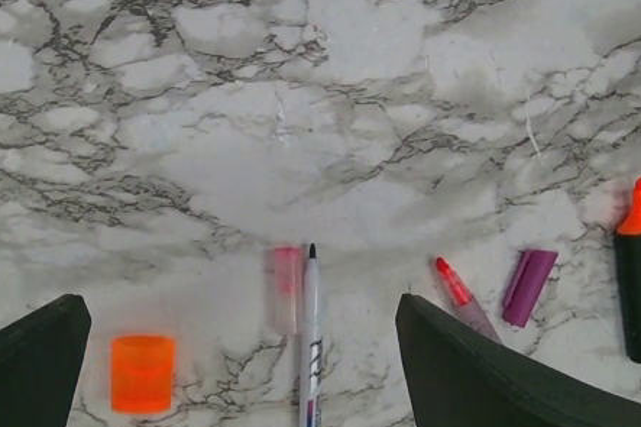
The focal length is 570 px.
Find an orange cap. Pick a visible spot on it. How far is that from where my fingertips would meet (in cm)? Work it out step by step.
Where the fingertips would meet: at (242, 307), depth ~ 14.9 cm
Orange cap: at (143, 372), depth ~ 24.3 cm
Ahead = object depth - fingertip depth = 24.3 - 14.9 = 9.4 cm
Right of the fingertips ~ -4.6 cm
Down from the fingertips ~ 4.0 cm
Total distance = sqrt(ahead**2 + right**2 + down**2) = sqrt(9.4**2 + (-4.6)**2 + 4.0**2) = 11.2 cm
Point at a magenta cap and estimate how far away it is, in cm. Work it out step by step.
Pixel: (528, 287)
Edge pixels: (507, 323), (541, 249)
Apparent span = sqrt((541 - 507)**2 + (323 - 249)**2) = 81 px
Physical span ~ 4.1 cm
Depth = focal length * physical span / apparent span = 570 * 4.1 / 81 = 28.9 cm
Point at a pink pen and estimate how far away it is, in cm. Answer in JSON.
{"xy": [459, 290], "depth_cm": 27.7}
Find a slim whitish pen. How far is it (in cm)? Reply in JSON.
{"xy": [307, 388], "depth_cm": 26.3}
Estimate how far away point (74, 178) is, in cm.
24.1
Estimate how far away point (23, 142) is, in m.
0.23
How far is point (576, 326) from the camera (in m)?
0.30
